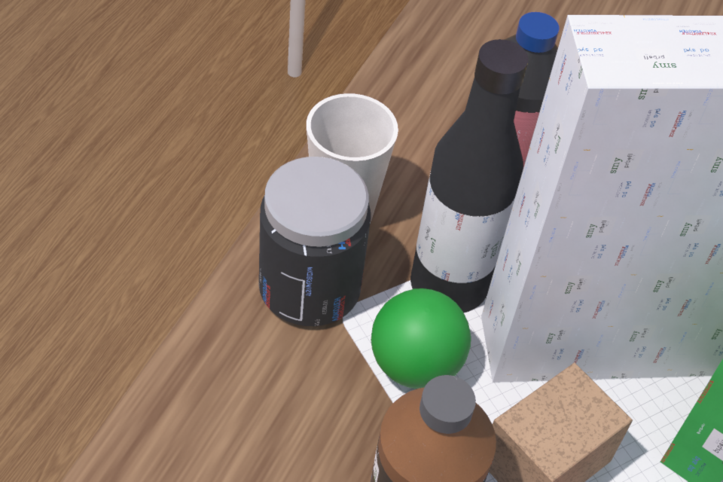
**From where this photo was taken, how far away is the jar seen at x=313, y=240?
[A] 76.2 centimeters
[B] 106.7 centimeters
[C] 149.4 centimeters
[D] 54.4 centimeters**
A

**From where this photo was taken, how far away is the ball seen at x=420, y=337?
[A] 76.8 centimeters
[B] 111.5 centimeters**
A

**From where this photo was taken, how far away is the bottle seen at x=473, y=183?
[A] 414.4 centimeters
[B] 132.3 centimeters
[C] 74.7 centimeters
[D] 234.1 centimeters**
C

**From where this photo was taken, how far away is the box seen at x=559, y=431?
[A] 36.3 centimeters
[B] 73.8 centimeters**
B

**From where this photo was taken, how far away is the point at x=50, y=158?
[A] 616.2 centimeters
[B] 126.3 centimeters
[C] 214.2 centimeters
[D] 363.3 centimeters**
C

**From where this photo was taken, how far away is the point at x=521, y=245?
[A] 160.2 centimeters
[B] 236.1 centimeters
[C] 73.7 centimeters
[D] 108.7 centimeters**
C

**Now find how far the box seen at x=559, y=431 is from the jar seen at x=313, y=240.
[A] 20.0 centimeters
[B] 33.3 centimeters
[C] 55.4 centimeters
[D] 92.2 centimeters**
A

**i need the depth for the point at x=195, y=221
[A] 99.6 centimeters
[B] 207.8 centimeters**
B

